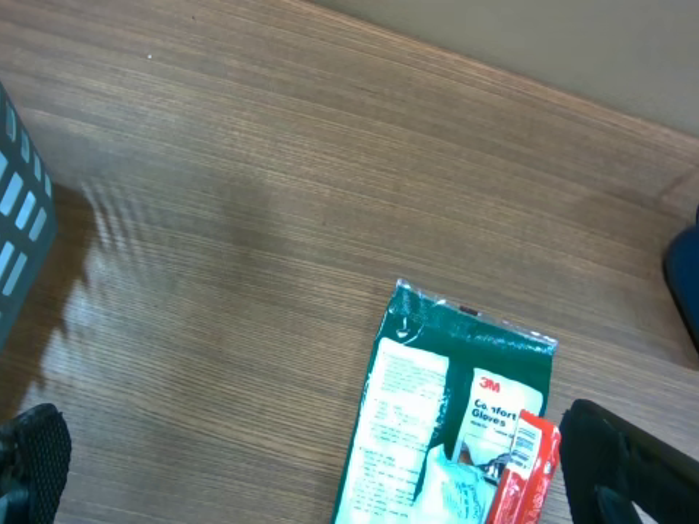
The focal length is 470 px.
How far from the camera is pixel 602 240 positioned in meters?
0.425

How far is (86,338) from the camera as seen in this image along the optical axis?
1.025 ft

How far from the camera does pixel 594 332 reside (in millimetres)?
397

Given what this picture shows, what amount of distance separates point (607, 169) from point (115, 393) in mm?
454

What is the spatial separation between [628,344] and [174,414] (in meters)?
0.359

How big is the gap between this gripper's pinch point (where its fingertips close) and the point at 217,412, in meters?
0.247

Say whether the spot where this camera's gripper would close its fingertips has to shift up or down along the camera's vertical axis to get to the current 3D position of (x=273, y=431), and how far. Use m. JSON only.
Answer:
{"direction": "down", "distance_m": 0.083}

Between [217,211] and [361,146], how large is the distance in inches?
5.29

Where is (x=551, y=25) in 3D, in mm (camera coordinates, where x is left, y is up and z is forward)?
(-169, 200, 409)

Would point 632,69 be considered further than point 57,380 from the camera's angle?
Yes

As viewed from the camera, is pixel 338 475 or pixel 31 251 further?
pixel 338 475

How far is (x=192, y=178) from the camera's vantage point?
36.3 cm

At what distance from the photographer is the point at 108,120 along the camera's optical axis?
363mm

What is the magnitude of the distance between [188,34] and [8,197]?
236 millimetres

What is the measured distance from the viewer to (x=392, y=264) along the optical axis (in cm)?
37.7

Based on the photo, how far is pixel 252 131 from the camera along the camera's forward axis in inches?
15.19

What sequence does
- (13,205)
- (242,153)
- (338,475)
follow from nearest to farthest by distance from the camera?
(13,205) < (338,475) < (242,153)

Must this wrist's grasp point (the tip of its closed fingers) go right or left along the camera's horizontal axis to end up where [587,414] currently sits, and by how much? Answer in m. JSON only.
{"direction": "right", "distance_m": 0.050}

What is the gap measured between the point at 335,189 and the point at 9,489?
33.1 centimetres

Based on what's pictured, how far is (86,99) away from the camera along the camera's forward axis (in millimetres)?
364

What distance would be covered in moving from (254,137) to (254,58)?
0.079 meters

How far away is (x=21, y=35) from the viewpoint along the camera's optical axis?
368mm

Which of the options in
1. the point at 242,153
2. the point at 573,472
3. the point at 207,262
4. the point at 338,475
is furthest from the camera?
the point at 242,153

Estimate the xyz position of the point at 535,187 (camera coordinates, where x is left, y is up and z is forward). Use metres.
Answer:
(-0.162, 0.066, 0.428)

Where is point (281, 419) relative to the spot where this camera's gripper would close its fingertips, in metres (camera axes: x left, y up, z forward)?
(0.040, -0.076, 0.230)

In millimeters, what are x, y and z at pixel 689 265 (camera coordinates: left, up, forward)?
(-272, -3, 396)

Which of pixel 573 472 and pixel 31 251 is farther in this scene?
pixel 31 251
